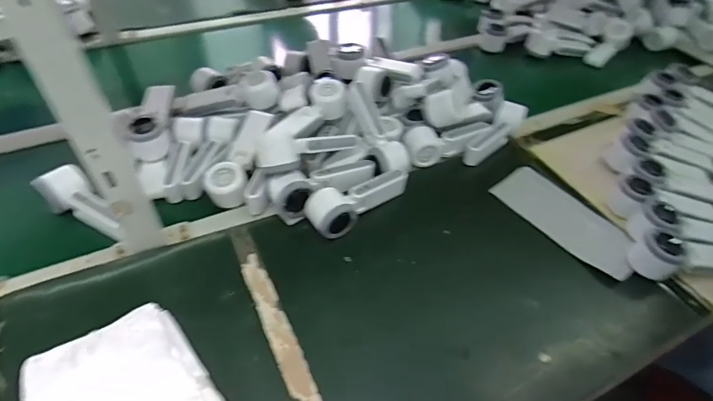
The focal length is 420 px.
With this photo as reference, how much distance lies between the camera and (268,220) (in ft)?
2.066

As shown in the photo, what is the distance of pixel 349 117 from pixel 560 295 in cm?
43.8

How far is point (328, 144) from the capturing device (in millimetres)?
653

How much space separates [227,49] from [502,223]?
5.674 ft

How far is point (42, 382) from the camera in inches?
16.19

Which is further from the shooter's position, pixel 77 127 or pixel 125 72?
pixel 125 72

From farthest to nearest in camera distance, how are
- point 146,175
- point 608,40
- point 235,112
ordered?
point 608,40 → point 235,112 → point 146,175

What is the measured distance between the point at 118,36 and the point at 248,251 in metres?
0.756

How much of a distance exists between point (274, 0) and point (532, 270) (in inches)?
41.99

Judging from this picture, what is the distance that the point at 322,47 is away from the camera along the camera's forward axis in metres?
0.853

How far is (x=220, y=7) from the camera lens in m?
1.317

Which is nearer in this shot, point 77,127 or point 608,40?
point 77,127

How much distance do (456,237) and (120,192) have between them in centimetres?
59.2

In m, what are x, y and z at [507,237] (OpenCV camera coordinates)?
(0.265, 0.065, 0.737)

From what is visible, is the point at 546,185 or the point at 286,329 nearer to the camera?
the point at 286,329

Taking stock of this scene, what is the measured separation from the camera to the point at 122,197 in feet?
1.627

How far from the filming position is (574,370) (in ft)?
1.578

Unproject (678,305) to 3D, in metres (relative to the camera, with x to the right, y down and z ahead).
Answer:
(0.434, 0.141, 0.564)

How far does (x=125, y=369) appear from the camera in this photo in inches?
16.54

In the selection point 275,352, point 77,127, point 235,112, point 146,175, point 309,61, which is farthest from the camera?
point 309,61

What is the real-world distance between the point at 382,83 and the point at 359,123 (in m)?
0.089

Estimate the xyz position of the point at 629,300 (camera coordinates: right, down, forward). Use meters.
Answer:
(0.382, 0.140, 0.587)

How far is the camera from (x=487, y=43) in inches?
39.64
